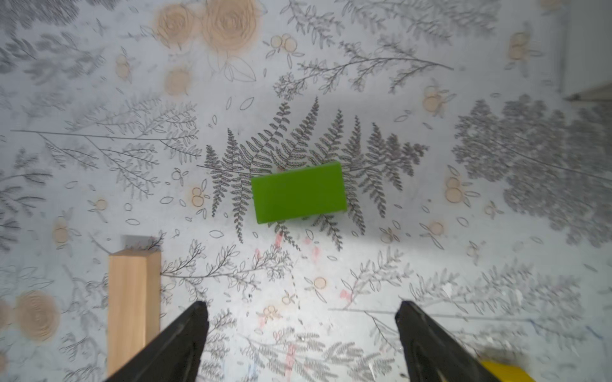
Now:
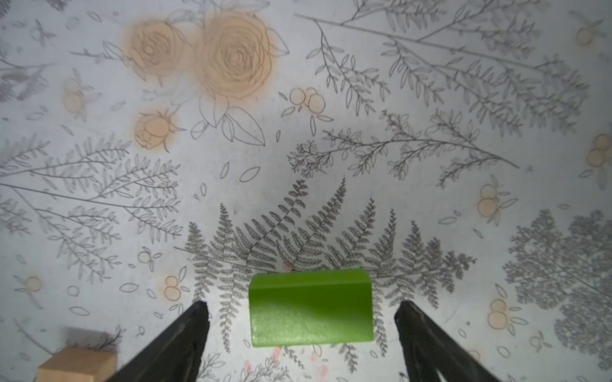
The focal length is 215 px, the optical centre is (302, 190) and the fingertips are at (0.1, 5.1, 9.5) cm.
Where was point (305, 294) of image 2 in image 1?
[292, 178]
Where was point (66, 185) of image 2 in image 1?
[120, 130]
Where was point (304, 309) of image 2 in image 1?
[292, 192]
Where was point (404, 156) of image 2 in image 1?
[360, 73]
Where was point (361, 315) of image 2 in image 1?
[335, 189]
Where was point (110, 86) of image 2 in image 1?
[146, 55]
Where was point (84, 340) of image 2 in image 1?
[137, 244]
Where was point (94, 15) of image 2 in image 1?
[133, 8]
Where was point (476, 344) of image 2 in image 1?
[438, 217]
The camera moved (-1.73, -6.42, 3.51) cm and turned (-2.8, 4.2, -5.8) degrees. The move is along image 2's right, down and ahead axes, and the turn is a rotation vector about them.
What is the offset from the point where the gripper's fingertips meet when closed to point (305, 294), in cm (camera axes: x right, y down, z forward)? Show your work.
In image 1: (292, 178)
Lens distortion: small
Corrected for the turn = (292, 178) rotated by (2.8, -4.2, 5.8) degrees = (278, 166)
Parallax in y = 166 - 294 = -128 px
Pixels from centre = 166 - 190 = -24 px
Depth = (focal length × move down - pixels from centre × move ahead) / parallax = (215 × (-6.42) - (-24) × 3.51) / (-128) = (-1380.3 - (-84.24)) / (-128) = -1296.06 / (-128) = 10.1 cm
Right of the camera ≈ 0.1 cm
Down from the camera ≈ 4.6 cm
Offset = (right, down, depth) - fingertips = (0.1, 4.6, 10.1) - (0.1, 5.1, 9.5) = (0.0, -0.5, 0.6) cm
Would the fingertips close on that exact spot? maybe
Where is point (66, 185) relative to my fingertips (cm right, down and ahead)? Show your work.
In image 1: (120, 130)
Lens distortion: small
Corrected for the turn = (120, 130) rotated by (2.8, -4.2, 5.8) degrees = (96, 93)
Parallax in y = 93 - 185 = -92 px
Pixels from centre = 93 - 190 = -97 px
Depth = (focal length × move down - pixels from centre × move ahead) / parallax = (215 × (-6.42) - (-97) × 3.51) / (-92) = (-1380.3 - (-340.47)) / (-92) = -1039.83 / (-92) = 11.3 cm
Right of the camera = (x - centre x) × depth / focal length = (66 - 302) × 11.3 / 215 = -12.4 cm
Down from the camera = (y - centre y) × depth / focal length = (185 - 190) × 11.3 / 215 = -0.3 cm
Offset = (right, down, depth) - fingertips = (-12.4, -0.3, 11.3) - (0.1, 5.1, 9.5) = (-12.5, -5.4, 1.8) cm
Would the fingertips close on that exact spot? no
